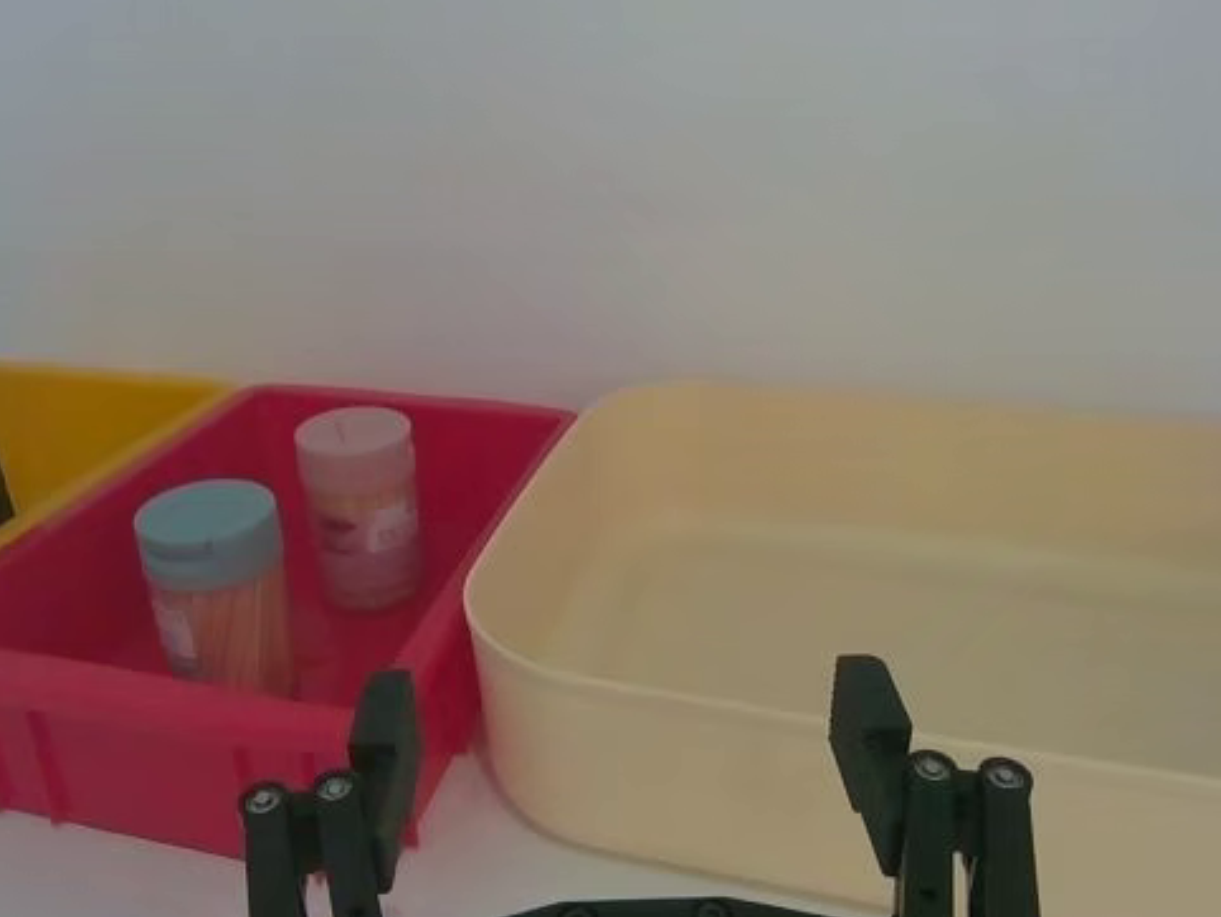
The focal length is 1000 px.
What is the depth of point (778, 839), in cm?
28.9
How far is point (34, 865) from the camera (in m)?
0.32
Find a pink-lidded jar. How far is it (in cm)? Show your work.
Pixel: (355, 454)
Opposite edges: (349, 410), (382, 607)
Size in pixels = √((382 - 349)² + (607 - 410)²) = 200 px
Physical size ≈ 8.5 cm
Distance = focal length · physical size / size in pixels = 1000 · 8.5 / 200 = 42.5 cm
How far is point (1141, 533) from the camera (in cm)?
43.9
